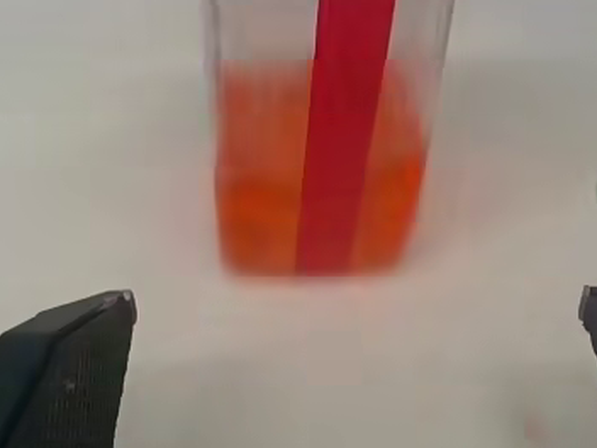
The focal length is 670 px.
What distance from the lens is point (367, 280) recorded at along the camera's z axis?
0.527ft

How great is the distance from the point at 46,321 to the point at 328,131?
6.4 cm

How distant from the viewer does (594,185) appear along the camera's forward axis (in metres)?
0.190

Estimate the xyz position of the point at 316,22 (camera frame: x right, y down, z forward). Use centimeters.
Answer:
(0.3, -3.3, 11.3)

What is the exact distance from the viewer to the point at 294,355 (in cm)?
14.2

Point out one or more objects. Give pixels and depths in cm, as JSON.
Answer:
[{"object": "orange drink", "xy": [319, 192], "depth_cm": 13.6}]

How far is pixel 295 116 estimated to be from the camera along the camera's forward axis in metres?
0.125

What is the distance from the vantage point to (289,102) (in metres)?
0.123

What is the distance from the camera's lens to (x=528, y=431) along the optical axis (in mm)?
124

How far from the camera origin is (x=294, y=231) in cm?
14.4

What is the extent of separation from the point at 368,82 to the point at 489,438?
6.9 centimetres

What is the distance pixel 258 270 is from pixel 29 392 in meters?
0.090

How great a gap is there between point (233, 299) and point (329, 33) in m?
0.067

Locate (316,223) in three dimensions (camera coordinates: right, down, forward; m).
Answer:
(0.004, 0.000, 0.142)

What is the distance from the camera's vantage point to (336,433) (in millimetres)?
126
